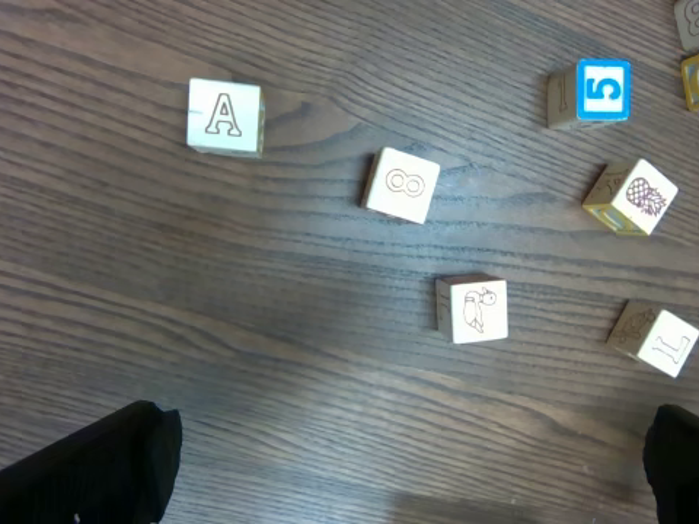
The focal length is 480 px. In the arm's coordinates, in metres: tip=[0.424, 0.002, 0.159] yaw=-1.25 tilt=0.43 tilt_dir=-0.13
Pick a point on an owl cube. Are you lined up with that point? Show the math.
Owl cube: pixel (632, 195)
Where the gripper would land: (335, 303)
Gap right in the picture ≈ 0.155 m
Gap up in the picture ≈ 0.060 m
Picture right, in the arm's axes = (cos(yaw), sin(yaw)) = (cos(-1.25), sin(-1.25)) = (0.315, -0.949)
Picture up, in the arm's axes = (-sin(yaw), cos(yaw)) = (0.949, 0.315)
Move = gap right * picture right + gap up * picture up = 0.155 * (0.315, -0.949) + 0.060 * (0.949, 0.315) = (0.106, -0.128) m
Target = tip + move = (0.424, 0.002) + (0.106, -0.128) = (0.530, -0.126) m
Distance to move = sqrt(0.106^2 + (-0.128)^2) = 0.166 m
Lined up (within 0.02 m)? 0.166 >= 0.02, so no
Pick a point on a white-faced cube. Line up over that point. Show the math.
White-faced cube: pixel (227, 104)
Where the gripper would land: (335, 303)
Gap right in the picture ≈ -0.049 m
Gap up in the picture ≈ 0.095 m
Picture right, in the arm's axes = (cos(yaw), sin(yaw)) = (cos(-1.25), sin(-1.25)) = (0.315, -0.949)
Picture up, in the arm's axes = (-sin(yaw), cos(yaw)) = (0.949, 0.315)
Move = gap right * picture right + gap up * picture up = -0.049 * (0.315, -0.949) + 0.095 * (0.949, 0.315) = (0.075, 0.076) m
Target = tip + move = (0.424, 0.002) + (0.075, 0.076) = (0.499, 0.078) m
Distance to move = sqrt(0.075^2 + 0.076^2) = 0.107 m
Already lined up (within 0.02 m)? 0.107 >= 0.02, so no
